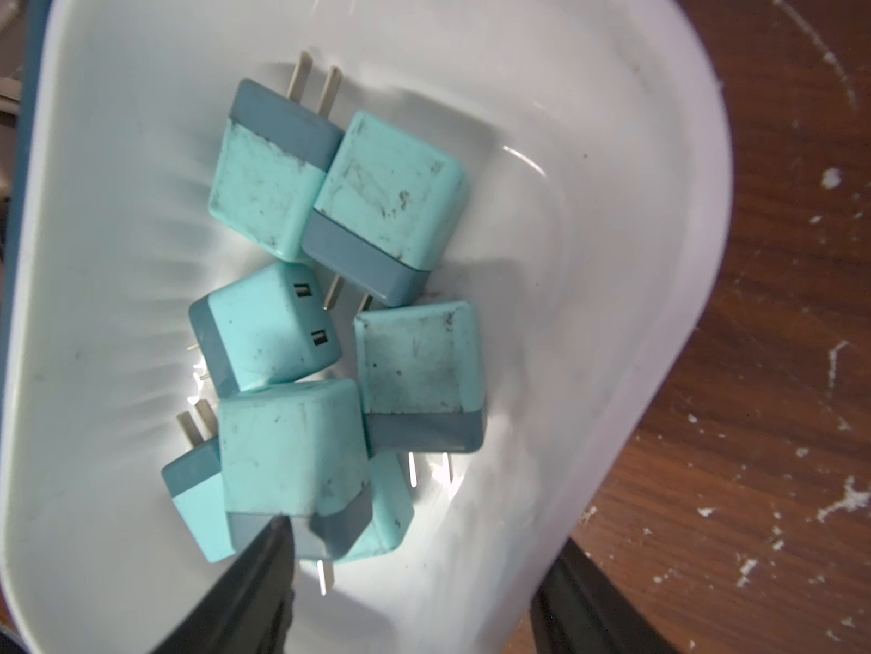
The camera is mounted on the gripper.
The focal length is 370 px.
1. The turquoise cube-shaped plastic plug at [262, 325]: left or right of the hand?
It's left for the turquoise cube-shaped plastic plug at [262, 325].
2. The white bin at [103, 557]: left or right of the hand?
It's left for the white bin at [103, 557].
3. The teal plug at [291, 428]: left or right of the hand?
It's left for the teal plug at [291, 428].
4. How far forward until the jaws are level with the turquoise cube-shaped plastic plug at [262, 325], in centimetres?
4.9 cm ahead.
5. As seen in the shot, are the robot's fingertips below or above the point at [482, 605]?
The robot's fingertips appear above the point at [482, 605] in the shot.
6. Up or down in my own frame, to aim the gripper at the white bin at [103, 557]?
In the gripper's frame, the vertical direction toward the white bin at [103, 557] is down.
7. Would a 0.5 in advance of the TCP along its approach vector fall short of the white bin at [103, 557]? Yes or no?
yes
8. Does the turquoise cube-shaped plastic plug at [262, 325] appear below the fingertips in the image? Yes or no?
No.
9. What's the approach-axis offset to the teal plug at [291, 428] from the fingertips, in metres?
Looks like 0.021 m.
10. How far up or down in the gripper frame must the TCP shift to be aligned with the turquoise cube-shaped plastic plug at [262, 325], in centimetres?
In the end effector's frame, the vertical correction needed to align with the turquoise cube-shaped plastic plug at [262, 325] is 3.4 cm up.
